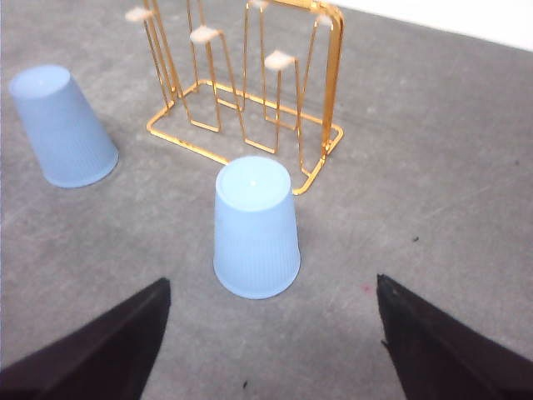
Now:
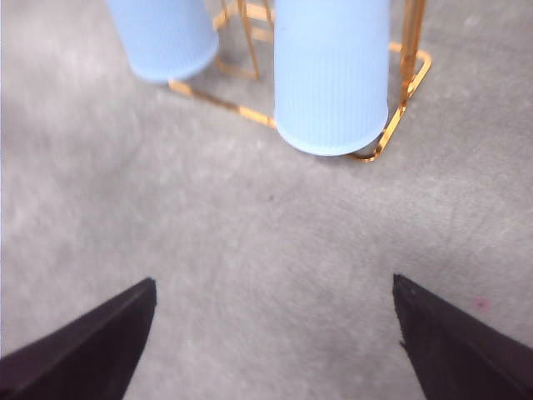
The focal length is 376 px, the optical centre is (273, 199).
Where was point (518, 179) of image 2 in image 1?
[395, 211]
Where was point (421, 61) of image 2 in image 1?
[336, 132]
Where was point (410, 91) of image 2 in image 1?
[327, 149]
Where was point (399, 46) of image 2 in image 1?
[321, 120]
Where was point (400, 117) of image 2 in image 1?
[320, 167]
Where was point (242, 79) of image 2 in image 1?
[207, 131]
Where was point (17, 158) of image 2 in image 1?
[7, 174]
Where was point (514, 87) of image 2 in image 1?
[396, 154]
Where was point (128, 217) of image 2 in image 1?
[108, 224]
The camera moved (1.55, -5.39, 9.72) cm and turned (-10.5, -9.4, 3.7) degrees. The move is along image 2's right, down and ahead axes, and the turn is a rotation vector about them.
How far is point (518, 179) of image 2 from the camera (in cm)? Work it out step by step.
In image 1: (395, 211)
Lens distortion: small
Corrected for the turn = (395, 211) rotated by (10.5, 9.4, -3.7) degrees = (468, 129)
Shift in x = 468 - 518 = -50 px
Pixels from centre = 468 - 273 = 195 px
Depth = (focal length * move right - pixels from centre * move ahead) / shift = (376 * 1.55 - 195 * 9.72) / (-50) = (582.8 - 1895.4) / (-50) = -1312.6 / (-50) = 26.3 cm
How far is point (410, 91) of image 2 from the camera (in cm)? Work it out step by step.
In image 1: (327, 149)
Lens distortion: small
Corrected for the turn = (327, 149) rotated by (10.5, 9.4, -3.7) degrees = (390, 67)
Shift in y = 67 - 91 = -24 px
Pixels from centre = 67 - 199 = -132 px
Depth = (focal length * move down - pixels from centre * move ahead) / shift = (376 * (-5.39) - (-132) * 9.72) / (-24) = (-2026.64 - (-1283.04)) / (-24) = -743.6 / (-24) = 31.0 cm
